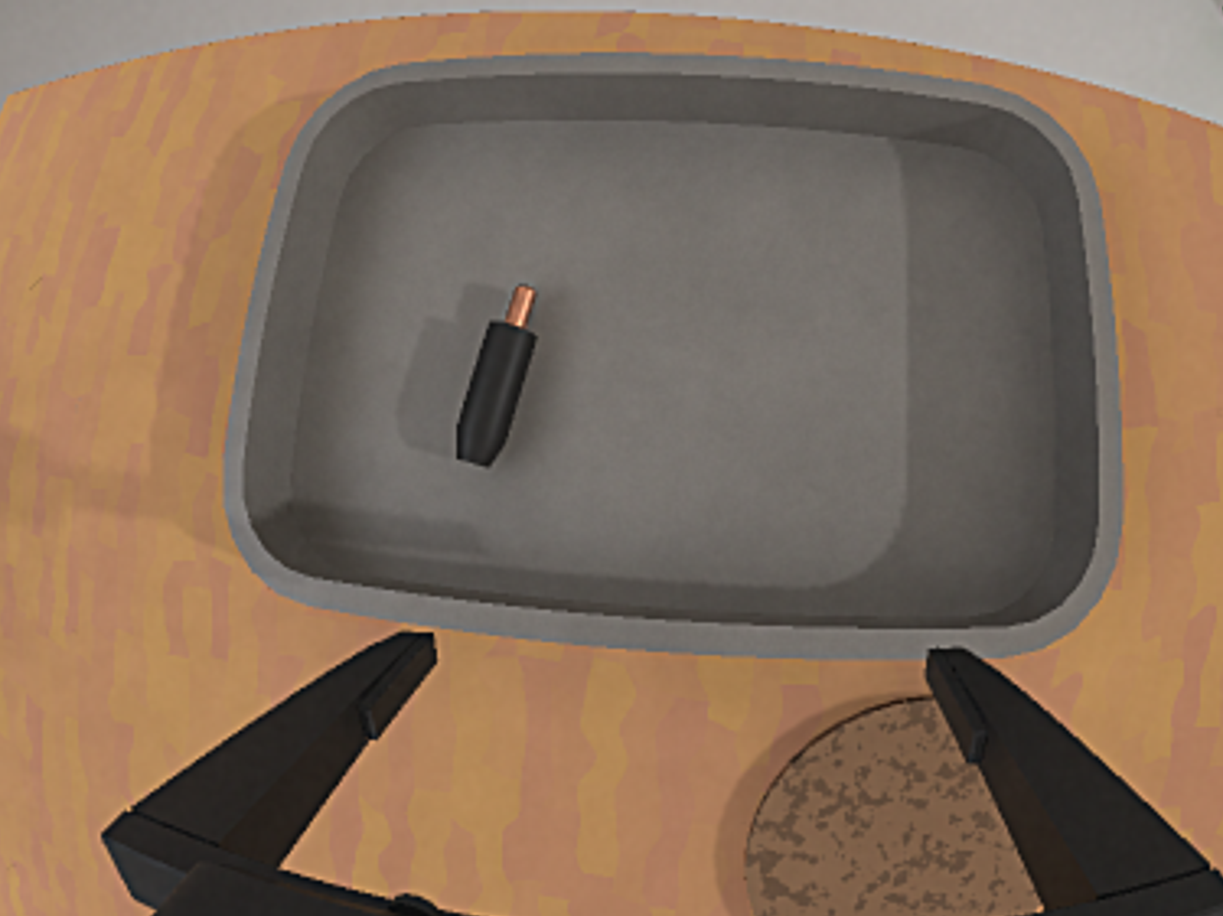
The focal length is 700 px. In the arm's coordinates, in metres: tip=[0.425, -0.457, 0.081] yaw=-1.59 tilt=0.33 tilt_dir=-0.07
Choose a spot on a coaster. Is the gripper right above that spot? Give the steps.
Coaster: pixel (882, 832)
Where the gripper would land: (682, 641)
Error right in the image ≈ 0.049 m
Error up in the image ≈ -0.052 m
Image right, in the arm's axes = (cos(yaw), sin(yaw)) = (cos(-1.59), sin(-1.59)) = (-0.019, -1.000)
Image up, in the arm's axes = (-sin(yaw), cos(yaw)) = (1.000, -0.019)
Move = error right * image right + error up * image up = 0.049 * (-0.019, -1.000) + (-0.052) * (1.000, -0.019) = (-0.053, -0.048) m
New position = tip + move = (0.425, -0.457) + (-0.053, -0.048) = (0.372, -0.505) m
Length of the move = sqrt((-0.053)^2 + (-0.048)^2) = 0.072 m
Lined up (within 0.02 m)? 0.072 >= 0.02, so no
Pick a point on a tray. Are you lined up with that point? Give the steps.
Tray: pixel (696, 363)
Where the gripper would land: (682, 641)
Error right in the image ≈ 0.002 m
Error up in the image ≈ 0.062 m
Image right, in the arm's axes = (cos(yaw), sin(yaw)) = (cos(-1.59), sin(-1.59)) = (-0.019, -1.000)
Image up, in the arm's axes = (-sin(yaw), cos(yaw)) = (1.000, -0.019)
Move = error right * image right + error up * image up = 0.002 * (-0.019, -1.000) + 0.062 * (1.000, -0.019) = (0.062, -0.003) m
New position = tip + move = (0.425, -0.457) + (0.062, -0.003) = (0.487, -0.460) m
Length of the move = sqrt(0.062^2 + (-0.003)^2) = 0.062 m
Lined up (within 0.02 m)? 0.062 >= 0.02, so no
